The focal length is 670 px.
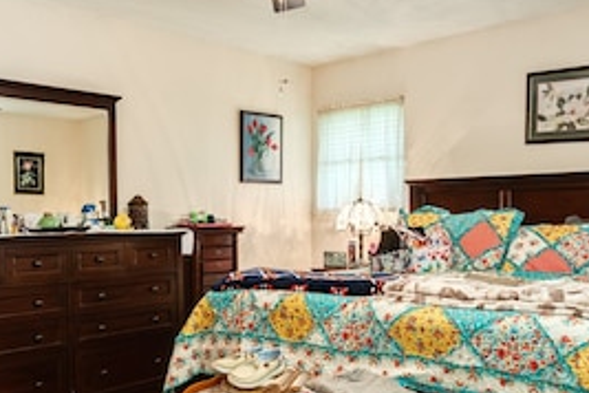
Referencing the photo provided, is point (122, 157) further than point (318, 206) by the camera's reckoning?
No

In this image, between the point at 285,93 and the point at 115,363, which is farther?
the point at 285,93

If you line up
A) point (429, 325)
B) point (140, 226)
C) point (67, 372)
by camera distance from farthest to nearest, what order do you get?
1. point (140, 226)
2. point (67, 372)
3. point (429, 325)

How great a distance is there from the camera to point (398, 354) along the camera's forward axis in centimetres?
251

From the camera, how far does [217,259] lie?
187 inches

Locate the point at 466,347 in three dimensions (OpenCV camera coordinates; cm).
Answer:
(60, 53, 232)

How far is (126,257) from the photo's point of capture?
390cm

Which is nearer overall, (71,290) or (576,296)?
(576,296)

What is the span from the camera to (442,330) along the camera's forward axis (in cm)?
240

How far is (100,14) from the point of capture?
4.38m

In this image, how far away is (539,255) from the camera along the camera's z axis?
3.58m

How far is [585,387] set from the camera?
2.00m

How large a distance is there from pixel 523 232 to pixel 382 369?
161 centimetres

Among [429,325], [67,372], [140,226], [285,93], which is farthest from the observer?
[285,93]

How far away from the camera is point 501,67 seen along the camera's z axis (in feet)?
15.3

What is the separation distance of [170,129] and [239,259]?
115cm

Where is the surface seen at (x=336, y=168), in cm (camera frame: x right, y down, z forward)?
(35, -23, 565)

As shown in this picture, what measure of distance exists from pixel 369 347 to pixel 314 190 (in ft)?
10.7

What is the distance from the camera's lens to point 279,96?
558 centimetres

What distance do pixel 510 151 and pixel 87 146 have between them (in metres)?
2.83

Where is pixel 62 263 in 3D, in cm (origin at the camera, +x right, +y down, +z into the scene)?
(-126, 37, 362)

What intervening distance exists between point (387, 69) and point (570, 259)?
2388 millimetres

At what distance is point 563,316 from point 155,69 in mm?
3356
